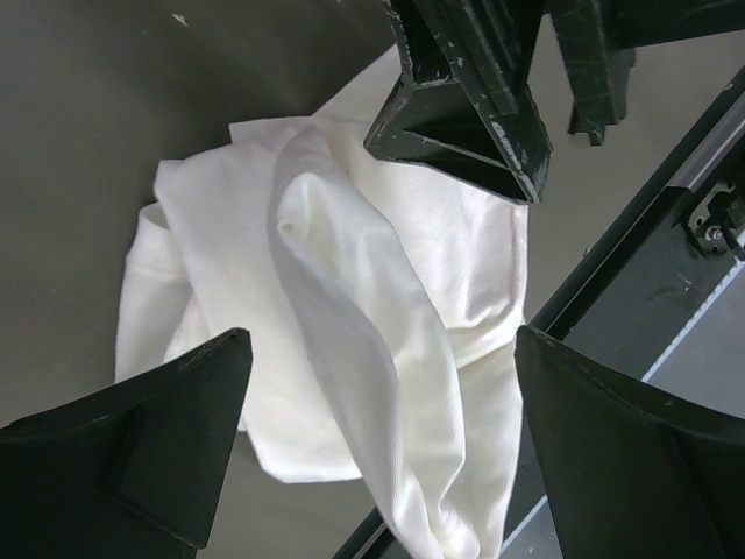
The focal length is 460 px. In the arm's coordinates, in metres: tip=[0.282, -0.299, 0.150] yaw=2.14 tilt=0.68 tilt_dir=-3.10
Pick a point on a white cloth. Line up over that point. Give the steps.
White cloth: at (370, 274)
Going straight down, the gripper lands at: (376, 333)
Offset right in the image ≈ 0.006 m
Offset up in the image ≈ 0.015 m
Image right, in the arm's axes = (cos(yaw), sin(yaw)) = (cos(2.14), sin(2.14)) = (-0.539, 0.842)
Image up, in the arm's axes = (-sin(yaw), cos(yaw)) = (-0.842, -0.539)
Move = offset right × image right + offset up × image up = 0.006 × (-0.539, 0.842) + 0.015 × (-0.842, -0.539) = (-0.016, -0.003) m
New position = tip + move = (0.282, -0.299) + (-0.016, -0.003) = (0.266, -0.302) m
Distance to move = √((-0.016)² + (-0.003)²) = 0.016 m
Lined up before moving (within 0.02 m)? 0.016 < 0.02, so yes
